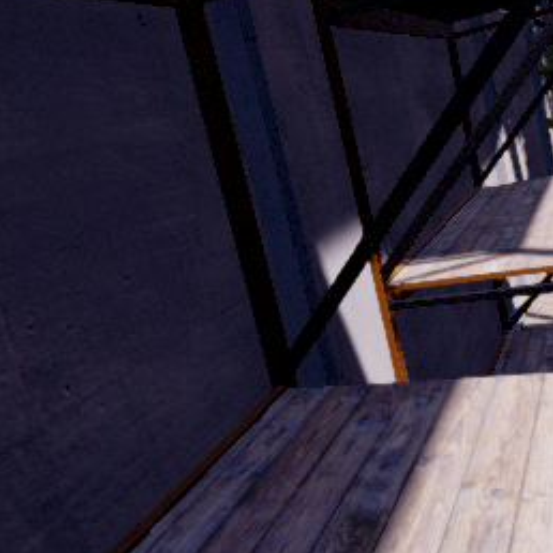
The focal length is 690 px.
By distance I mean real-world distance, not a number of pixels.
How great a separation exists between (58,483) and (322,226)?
2175 millimetres

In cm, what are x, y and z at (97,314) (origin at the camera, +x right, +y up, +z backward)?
(-67, -13, -266)

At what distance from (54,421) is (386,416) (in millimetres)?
1362

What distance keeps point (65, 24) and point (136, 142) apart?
1.77 ft

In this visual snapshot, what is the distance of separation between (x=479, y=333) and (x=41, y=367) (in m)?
6.75

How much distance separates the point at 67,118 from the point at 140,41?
0.66 meters

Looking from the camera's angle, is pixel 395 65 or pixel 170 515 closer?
pixel 170 515

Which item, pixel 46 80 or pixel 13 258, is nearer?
pixel 13 258

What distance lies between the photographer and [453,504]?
2.23 m

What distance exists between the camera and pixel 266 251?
3.87 meters

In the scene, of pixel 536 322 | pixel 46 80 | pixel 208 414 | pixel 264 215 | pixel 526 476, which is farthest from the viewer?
pixel 536 322

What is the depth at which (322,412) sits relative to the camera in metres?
3.21

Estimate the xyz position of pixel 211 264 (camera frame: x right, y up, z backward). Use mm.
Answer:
(-305, 68, -3367)

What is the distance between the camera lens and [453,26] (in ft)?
30.5

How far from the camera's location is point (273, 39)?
149 inches

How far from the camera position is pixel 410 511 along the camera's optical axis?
7.42 feet

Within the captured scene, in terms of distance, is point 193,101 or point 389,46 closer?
point 193,101

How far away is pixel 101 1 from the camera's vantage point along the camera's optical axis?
2.88m

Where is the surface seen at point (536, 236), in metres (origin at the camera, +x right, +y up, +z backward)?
(2.16, 0.34, -5.50)

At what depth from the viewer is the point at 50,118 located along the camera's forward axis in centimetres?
256

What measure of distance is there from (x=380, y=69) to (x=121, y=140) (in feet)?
12.6

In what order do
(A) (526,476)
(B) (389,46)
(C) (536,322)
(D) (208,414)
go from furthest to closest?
(C) (536,322) → (B) (389,46) → (D) (208,414) → (A) (526,476)

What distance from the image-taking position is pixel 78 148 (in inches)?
105
